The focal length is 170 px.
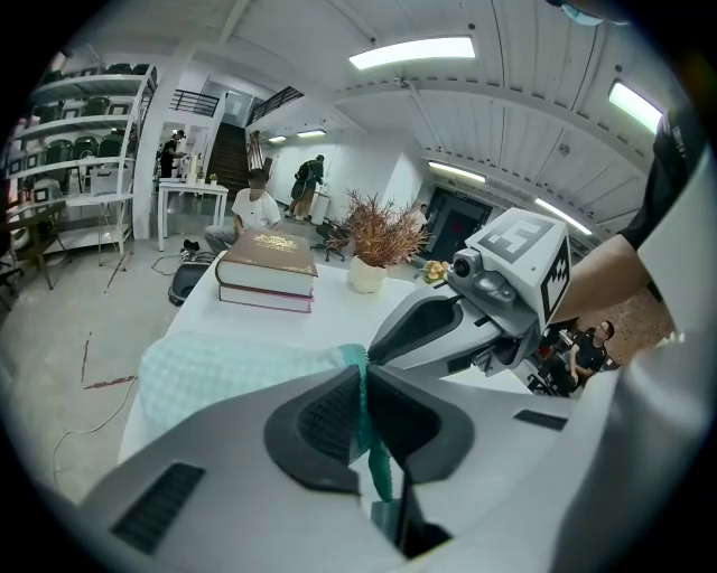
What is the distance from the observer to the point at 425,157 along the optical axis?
300.5cm

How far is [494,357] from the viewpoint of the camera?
0.13 meters

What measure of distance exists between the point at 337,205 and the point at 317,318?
148.74 inches

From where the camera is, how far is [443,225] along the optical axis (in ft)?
14.80

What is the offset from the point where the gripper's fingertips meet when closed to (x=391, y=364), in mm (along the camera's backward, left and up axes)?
(-12, -16, -7)

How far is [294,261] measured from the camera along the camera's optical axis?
11.25 inches

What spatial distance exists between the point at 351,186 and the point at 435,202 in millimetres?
2707

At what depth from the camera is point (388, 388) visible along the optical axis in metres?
0.08

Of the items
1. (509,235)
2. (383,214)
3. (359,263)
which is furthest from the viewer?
(359,263)

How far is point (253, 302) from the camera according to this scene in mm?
253

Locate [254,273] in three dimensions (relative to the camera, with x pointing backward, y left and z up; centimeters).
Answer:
(-23.5, 16.1, 1.9)

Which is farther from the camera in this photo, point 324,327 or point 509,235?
point 324,327

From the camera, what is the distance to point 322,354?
22.3 cm

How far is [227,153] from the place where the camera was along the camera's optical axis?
2.94 metres

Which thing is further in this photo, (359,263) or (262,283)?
(359,263)

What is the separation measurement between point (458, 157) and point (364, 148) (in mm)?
1961

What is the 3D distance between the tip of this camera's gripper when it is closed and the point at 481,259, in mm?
128

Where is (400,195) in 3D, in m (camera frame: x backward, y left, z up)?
(-3.342, -0.878, 1.964)

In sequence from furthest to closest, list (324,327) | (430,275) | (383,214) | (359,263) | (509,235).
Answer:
(430,275)
(359,263)
(383,214)
(324,327)
(509,235)

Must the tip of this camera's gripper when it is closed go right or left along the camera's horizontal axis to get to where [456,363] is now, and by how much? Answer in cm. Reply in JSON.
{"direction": "right", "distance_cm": 6.7}

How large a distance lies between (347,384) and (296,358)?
144mm

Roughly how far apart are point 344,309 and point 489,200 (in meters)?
5.04

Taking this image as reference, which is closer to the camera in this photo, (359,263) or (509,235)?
(509,235)

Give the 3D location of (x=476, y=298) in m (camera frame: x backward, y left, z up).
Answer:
(-0.128, -0.100, -0.011)

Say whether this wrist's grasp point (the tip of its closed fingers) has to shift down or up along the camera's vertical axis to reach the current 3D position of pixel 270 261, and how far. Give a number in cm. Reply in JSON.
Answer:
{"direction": "up", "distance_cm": 9.4}

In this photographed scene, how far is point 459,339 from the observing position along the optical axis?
0.370 ft

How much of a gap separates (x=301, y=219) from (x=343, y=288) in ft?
12.26
